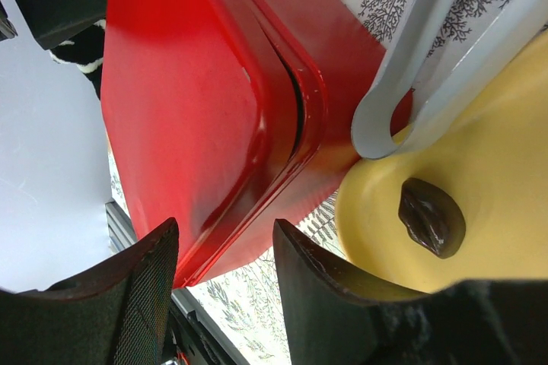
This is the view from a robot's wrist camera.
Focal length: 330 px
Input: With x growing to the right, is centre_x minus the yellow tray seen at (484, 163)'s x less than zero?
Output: Yes.
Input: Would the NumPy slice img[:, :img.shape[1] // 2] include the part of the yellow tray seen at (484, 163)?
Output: No.
